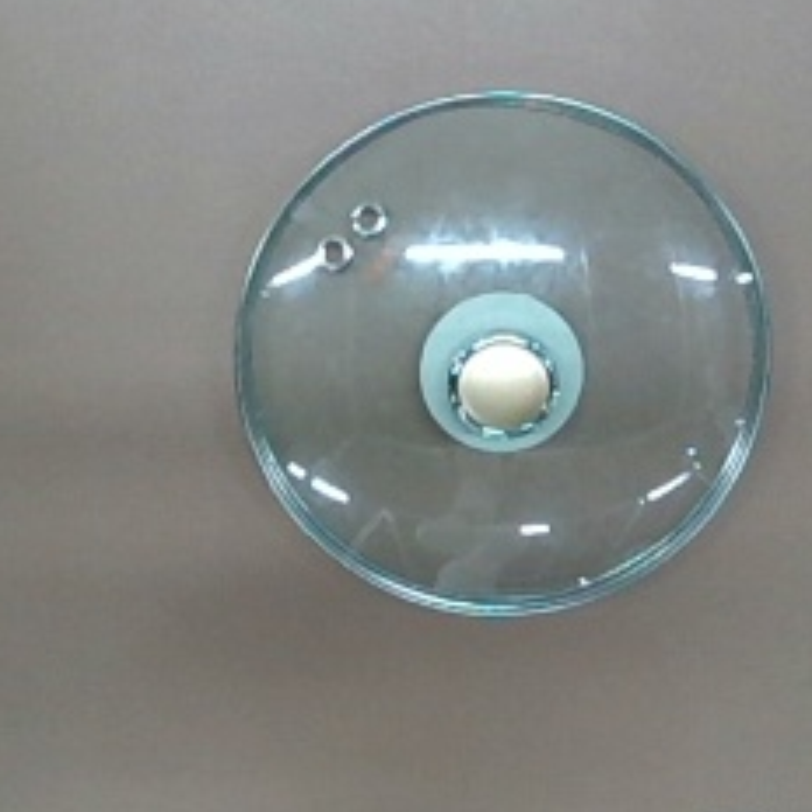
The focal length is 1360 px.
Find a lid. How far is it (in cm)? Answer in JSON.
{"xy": [502, 341], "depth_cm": 59.4}
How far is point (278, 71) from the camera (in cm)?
59.1
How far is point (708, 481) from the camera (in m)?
0.62
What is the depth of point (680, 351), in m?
0.61
